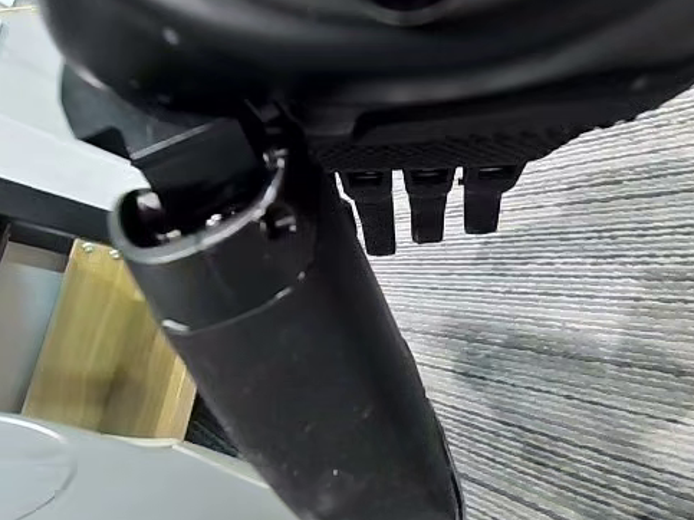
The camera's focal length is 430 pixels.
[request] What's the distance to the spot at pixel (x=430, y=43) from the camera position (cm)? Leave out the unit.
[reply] 4.8
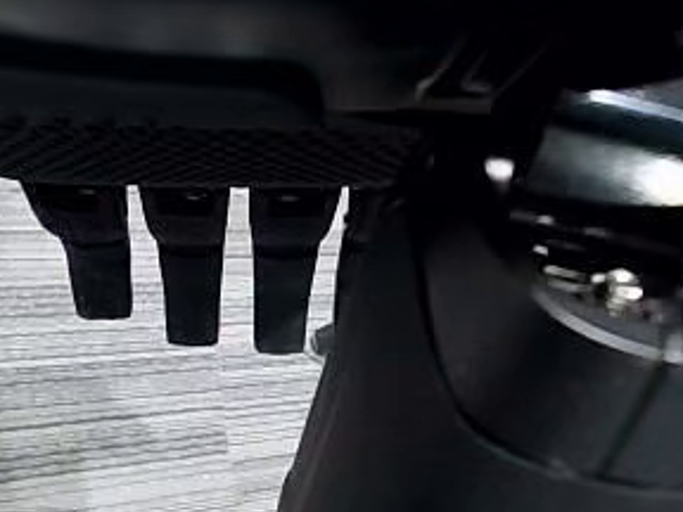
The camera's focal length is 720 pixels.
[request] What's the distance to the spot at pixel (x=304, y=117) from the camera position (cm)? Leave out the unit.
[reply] 6.1
